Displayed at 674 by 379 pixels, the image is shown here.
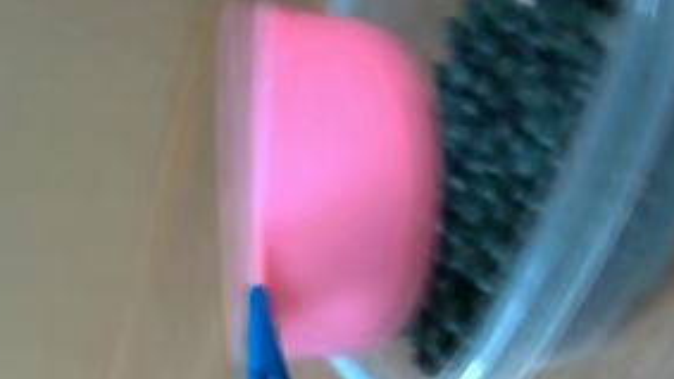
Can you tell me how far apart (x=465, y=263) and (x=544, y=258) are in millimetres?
42

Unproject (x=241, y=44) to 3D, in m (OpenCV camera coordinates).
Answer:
(-0.057, -0.086, 0.461)

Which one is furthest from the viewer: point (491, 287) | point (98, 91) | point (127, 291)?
point (127, 291)

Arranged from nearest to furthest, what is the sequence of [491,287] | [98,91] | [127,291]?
1. [491,287]
2. [98,91]
3. [127,291]

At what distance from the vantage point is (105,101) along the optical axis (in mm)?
546

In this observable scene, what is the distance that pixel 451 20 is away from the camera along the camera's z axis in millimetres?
251

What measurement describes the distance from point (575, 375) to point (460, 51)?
0.111 m

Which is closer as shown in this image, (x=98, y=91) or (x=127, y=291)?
(x=98, y=91)

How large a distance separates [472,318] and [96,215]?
1.426ft

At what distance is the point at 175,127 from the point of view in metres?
0.538

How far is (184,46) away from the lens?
0.528 m

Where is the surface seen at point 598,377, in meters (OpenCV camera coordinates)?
(0.082, 0.060, 0.246)

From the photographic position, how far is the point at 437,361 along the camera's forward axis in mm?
218

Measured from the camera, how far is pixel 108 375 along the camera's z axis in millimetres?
632

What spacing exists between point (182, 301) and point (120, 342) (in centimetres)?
13.1

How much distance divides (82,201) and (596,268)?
0.462m

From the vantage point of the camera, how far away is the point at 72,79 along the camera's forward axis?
52.7 centimetres

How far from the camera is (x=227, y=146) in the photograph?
46.9 cm

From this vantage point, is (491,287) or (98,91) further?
(98,91)

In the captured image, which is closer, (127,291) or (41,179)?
(41,179)

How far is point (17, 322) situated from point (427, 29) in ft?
1.518

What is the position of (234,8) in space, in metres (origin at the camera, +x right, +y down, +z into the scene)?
(-0.063, -0.109, 0.468)

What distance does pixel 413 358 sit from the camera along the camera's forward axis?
0.227 meters
